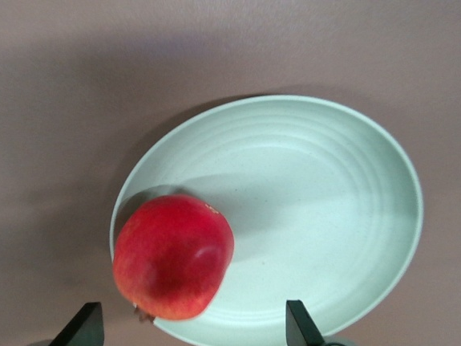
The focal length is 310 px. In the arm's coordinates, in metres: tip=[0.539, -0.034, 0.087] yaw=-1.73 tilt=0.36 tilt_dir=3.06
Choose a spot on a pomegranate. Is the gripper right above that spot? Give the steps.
Pomegranate: at (173, 253)
Where the gripper would land: (195, 283)
Gap right in the image ≈ -0.011 m
Gap up in the image ≈ 0.020 m
Image right, in the arm's axes = (cos(yaw), sin(yaw)) = (cos(-1.73), sin(-1.73)) = (-0.159, -0.987)
Image up, in the arm's axes = (-sin(yaw), cos(yaw)) = (0.987, -0.159)
Move = gap right × image right + gap up × image up = -0.011 × (-0.159, -0.987) + 0.020 × (0.987, -0.159) = (0.021, 0.008) m
Target = tip + move = (0.539, -0.034) + (0.021, 0.008) = (0.560, -0.026) m
Length of the move = √(0.021² + 0.008²) = 0.022 m
Lined up (within 0.02 m)? 0.022 ≥ 0.02, so no
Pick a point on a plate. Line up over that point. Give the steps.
Plate: at (315, 189)
Where the gripper would land: (195, 283)
Gap right in the image ≈ 0.088 m
Gap up in the image ≈ 0.027 m
Image right, in the arm's axes = (cos(yaw), sin(yaw)) = (cos(-1.73), sin(-1.73)) = (-0.159, -0.987)
Image up, in the arm's axes = (-sin(yaw), cos(yaw)) = (0.987, -0.159)
Move = gap right × image right + gap up × image up = 0.088 × (-0.159, -0.987) + 0.027 × (0.987, -0.159) = (0.013, -0.091) m
Target = tip + move = (0.539, -0.034) + (0.013, -0.091) = (0.552, -0.125) m
Length of the move = √(0.013² + (-0.091)²) = 0.092 m
Lined up before moving (within 0.02 m)? 0.092 ≥ 0.02, so no
